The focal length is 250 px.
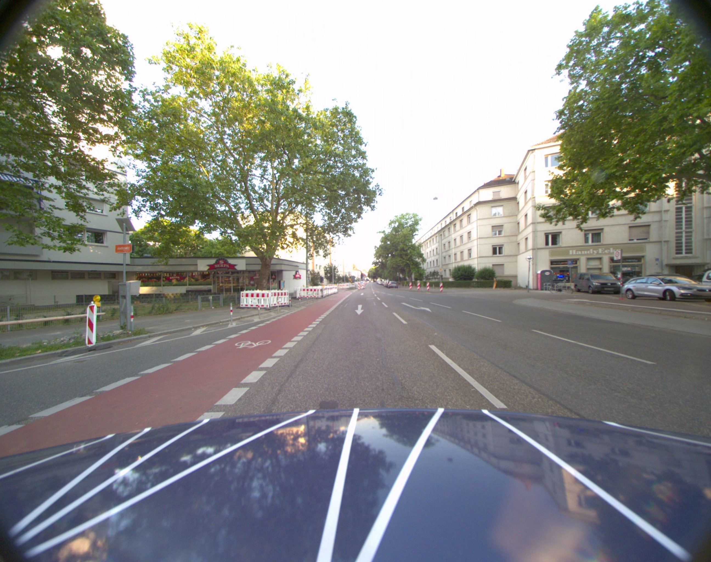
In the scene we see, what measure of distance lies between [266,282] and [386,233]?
37.8 metres

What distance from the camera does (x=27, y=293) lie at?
18.2m

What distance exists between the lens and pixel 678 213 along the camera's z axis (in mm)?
26735

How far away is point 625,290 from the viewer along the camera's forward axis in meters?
16.5

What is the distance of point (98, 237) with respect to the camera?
25056mm

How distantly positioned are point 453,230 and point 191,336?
5207cm

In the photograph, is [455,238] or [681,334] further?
[455,238]

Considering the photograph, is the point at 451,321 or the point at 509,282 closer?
the point at 451,321

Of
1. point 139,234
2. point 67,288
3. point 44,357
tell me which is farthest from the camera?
point 139,234

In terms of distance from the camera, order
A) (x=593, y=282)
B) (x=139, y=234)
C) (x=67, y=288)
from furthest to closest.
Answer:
(x=139, y=234) > (x=593, y=282) > (x=67, y=288)

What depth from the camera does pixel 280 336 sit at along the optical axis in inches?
319

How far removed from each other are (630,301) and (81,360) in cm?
2501

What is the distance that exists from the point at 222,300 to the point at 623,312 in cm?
2226

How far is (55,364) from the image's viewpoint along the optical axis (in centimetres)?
581

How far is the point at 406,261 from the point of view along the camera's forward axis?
53891mm

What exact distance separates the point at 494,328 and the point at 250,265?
22.1 meters

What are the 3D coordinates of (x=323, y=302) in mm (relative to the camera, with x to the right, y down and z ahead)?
(-2876, 1607, 21375)

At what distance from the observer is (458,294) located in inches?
994

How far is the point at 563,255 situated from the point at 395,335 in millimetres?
30499

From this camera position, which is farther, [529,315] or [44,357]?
[529,315]

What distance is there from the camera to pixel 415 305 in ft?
51.8

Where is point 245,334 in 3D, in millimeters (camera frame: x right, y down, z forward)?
(-3849, 1733, 8605)

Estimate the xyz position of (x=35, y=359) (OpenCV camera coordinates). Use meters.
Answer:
(-7.69, 1.80, 5.98)
